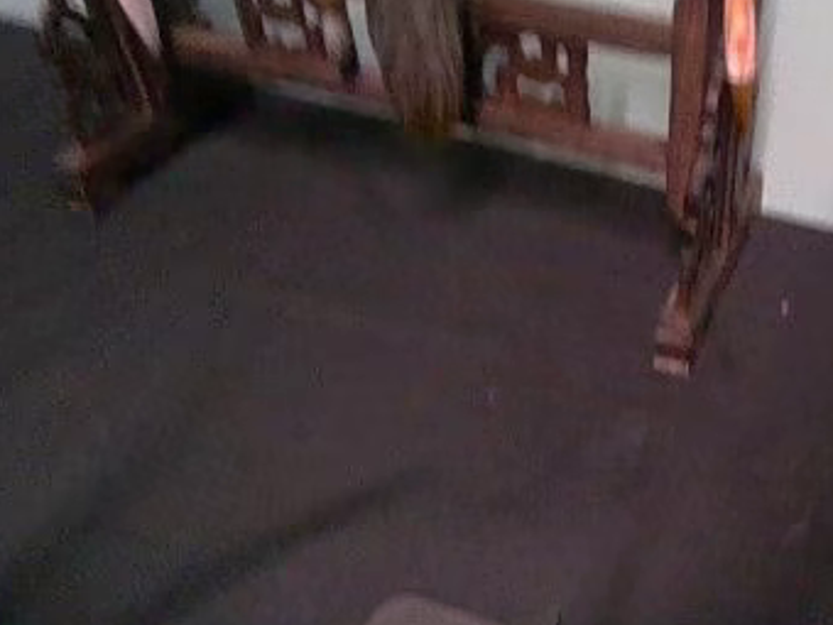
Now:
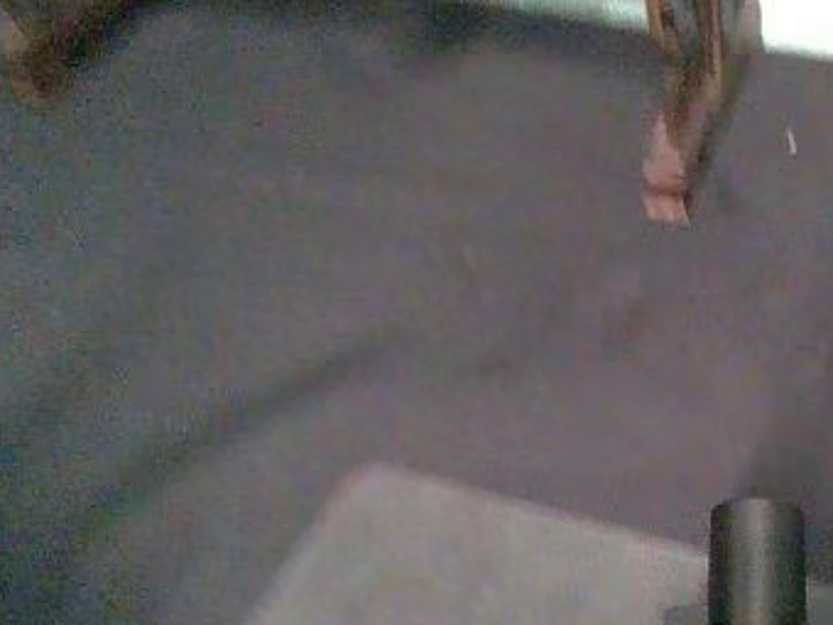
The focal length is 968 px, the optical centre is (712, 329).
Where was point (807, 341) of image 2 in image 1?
[794, 498]
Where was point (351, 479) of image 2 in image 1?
[378, 604]
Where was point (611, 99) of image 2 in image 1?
[624, 254]
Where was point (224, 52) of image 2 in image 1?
[267, 180]
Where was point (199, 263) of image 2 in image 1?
[240, 385]
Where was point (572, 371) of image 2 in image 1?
[582, 513]
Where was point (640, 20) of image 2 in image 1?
[655, 185]
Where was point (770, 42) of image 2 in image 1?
[769, 208]
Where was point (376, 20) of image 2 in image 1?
[410, 161]
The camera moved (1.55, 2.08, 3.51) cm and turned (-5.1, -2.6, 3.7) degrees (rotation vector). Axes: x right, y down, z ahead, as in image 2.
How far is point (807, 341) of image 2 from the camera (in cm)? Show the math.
Same point in image 1: (794, 498)
Lens distortion: small
With the camera's turn undone = (794, 498) rotated by (5.1, 2.6, -3.7) degrees = (845, 404)
Shift in y = 404 - 341 = 63 px
Pixels from centre = 404 - 329 = 75 px
Depth = (focal length · move down - pixels from centre · move ahead) / shift = (968 · 2.08 - 75 · 3.51) / 63 = (2013.44 - 263.25) / 63 = 1750.19 / 63 = 27.8 cm
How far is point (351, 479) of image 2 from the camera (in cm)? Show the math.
Same point in image 1: (378, 604)
Lens distortion: small
With the camera's turn undone = (378, 604) rotated by (5.1, 2.6, -3.7) degrees = (448, 529)
Shift in x = 448 - 351 = 97 px
Pixels from centre = 448 - 712 = -264 px
Depth = (focal length · move right - pixels from centre · move ahead) / shift = (968 · 1.55 - (-264) · 3.51) / 97 = (1500.4 - (-926.64)) / 97 = 2427.04 / 97 = 25.0 cm
